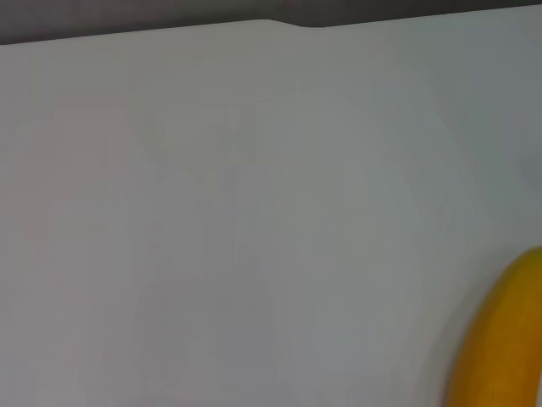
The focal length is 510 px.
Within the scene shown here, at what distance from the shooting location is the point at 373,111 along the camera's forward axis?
39.3 cm

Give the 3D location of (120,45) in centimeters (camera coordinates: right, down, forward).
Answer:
(-11.9, -13.2, 42.9)

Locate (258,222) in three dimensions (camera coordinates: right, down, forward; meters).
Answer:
(-0.004, 0.011, 0.335)

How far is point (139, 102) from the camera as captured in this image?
39.3 centimetres

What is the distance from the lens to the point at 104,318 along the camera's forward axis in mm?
292

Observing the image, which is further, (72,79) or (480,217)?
(72,79)

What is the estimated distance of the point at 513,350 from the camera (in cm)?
25.7

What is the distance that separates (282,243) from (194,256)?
0.056m

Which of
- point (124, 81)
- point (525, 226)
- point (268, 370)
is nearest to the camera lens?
point (268, 370)

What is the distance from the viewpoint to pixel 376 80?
0.411 m

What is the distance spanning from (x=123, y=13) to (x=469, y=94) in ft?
0.945

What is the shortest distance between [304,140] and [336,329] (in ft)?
0.471

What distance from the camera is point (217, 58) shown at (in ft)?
1.390

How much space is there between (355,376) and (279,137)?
0.175m

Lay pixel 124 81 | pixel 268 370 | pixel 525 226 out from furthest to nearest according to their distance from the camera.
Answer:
pixel 124 81 > pixel 525 226 > pixel 268 370

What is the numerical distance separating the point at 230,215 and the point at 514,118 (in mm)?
227

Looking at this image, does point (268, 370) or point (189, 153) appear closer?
point (268, 370)

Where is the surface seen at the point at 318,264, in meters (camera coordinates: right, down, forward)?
(0.033, 0.037, 0.319)

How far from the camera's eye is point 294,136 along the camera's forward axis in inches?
14.85

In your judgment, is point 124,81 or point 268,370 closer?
point 268,370

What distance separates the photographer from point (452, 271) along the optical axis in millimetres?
319

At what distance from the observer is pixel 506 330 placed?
266 mm

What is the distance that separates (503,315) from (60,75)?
354 millimetres
